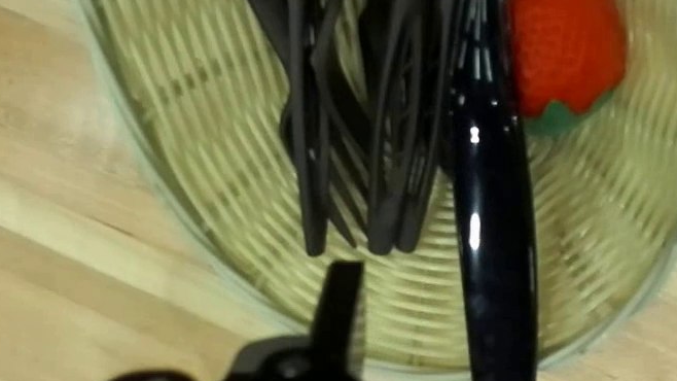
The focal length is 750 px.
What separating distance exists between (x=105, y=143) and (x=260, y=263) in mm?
98

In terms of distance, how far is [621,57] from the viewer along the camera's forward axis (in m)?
0.188

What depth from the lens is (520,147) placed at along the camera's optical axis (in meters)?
0.186

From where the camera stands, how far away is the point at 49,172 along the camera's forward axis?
32.4 centimetres

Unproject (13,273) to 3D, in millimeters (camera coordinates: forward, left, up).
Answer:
(363, 145, -38)

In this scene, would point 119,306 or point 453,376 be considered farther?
point 119,306

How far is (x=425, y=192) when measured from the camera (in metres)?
0.221

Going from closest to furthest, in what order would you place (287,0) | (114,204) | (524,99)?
(524,99), (287,0), (114,204)

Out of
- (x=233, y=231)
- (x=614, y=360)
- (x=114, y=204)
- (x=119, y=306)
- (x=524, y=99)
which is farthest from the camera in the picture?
(x=119, y=306)

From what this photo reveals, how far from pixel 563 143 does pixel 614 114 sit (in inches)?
0.95

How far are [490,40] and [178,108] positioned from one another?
0.333ft

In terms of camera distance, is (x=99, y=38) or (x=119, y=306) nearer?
(x=99, y=38)

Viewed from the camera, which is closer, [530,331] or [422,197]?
[530,331]

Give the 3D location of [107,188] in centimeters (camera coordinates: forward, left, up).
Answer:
(31.6, 9.1, 0.0)

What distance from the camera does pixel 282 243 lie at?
0.250 metres

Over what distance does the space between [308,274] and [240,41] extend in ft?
0.251

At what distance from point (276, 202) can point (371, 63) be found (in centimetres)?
6.3

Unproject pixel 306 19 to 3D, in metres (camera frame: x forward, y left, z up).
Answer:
(0.215, 0.009, 0.048)

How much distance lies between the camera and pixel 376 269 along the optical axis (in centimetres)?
25.6

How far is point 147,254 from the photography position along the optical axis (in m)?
0.327

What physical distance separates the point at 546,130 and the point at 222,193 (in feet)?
0.344

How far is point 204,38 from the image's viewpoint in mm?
237

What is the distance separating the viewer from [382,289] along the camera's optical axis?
0.254 metres
